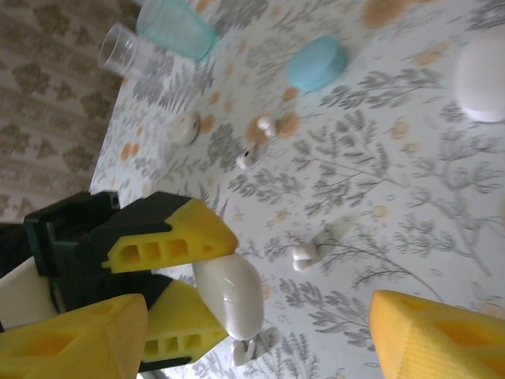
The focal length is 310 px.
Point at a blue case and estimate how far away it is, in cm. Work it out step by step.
Position in the image: (317, 64)
Endpoints: (290, 84), (342, 46)
Size in pixels = √((342 - 290)² + (84 - 46)²) = 64 px
True size ≈ 5.8 cm
Depth = focal length · true size / size in pixels = 310 · 5.8 / 64 = 28.1 cm
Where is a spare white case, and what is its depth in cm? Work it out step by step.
Position in the image: (481, 75)
Endpoints: (479, 33), (479, 121)
Size in pixels = 121 - 33 = 88 px
True size ≈ 5.7 cm
Depth = focal length · true size / size in pixels = 310 · 5.7 / 88 = 20.1 cm
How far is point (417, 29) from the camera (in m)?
0.258
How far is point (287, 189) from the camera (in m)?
0.311
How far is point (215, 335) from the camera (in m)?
0.174
